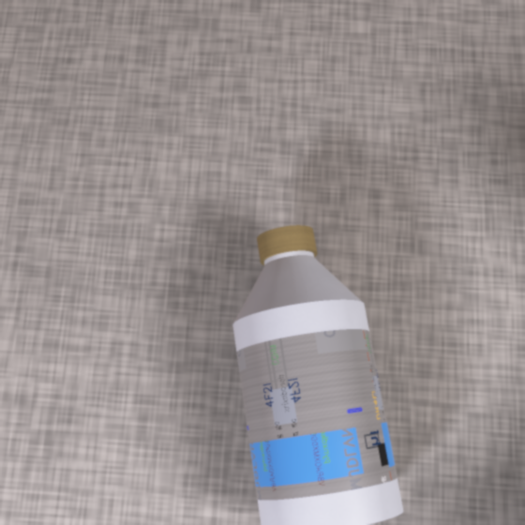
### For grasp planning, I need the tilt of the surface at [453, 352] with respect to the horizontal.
0 degrees

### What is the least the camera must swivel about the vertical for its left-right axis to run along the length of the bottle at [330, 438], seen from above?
81 degrees

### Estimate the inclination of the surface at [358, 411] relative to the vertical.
57 degrees

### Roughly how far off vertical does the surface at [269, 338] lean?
61 degrees

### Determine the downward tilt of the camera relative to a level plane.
76 degrees

